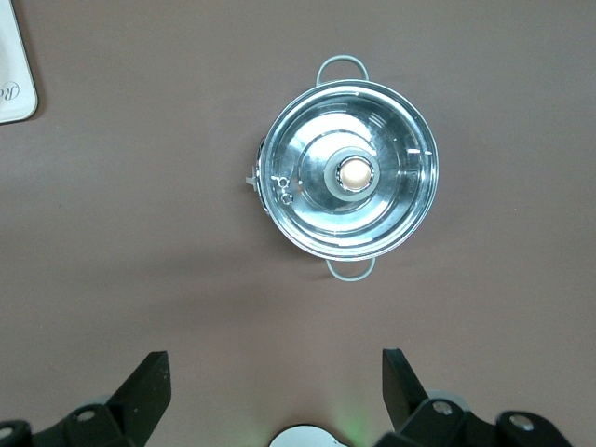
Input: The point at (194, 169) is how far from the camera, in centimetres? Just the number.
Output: 61.0
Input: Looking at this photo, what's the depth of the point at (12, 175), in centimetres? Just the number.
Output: 60.7
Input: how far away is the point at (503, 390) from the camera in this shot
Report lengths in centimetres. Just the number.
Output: 68.1
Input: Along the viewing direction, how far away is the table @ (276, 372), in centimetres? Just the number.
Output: 66.9
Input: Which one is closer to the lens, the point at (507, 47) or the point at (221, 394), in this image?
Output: point at (507, 47)
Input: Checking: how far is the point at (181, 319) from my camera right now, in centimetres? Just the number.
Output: 65.2
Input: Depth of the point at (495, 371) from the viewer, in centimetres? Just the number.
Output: 67.5
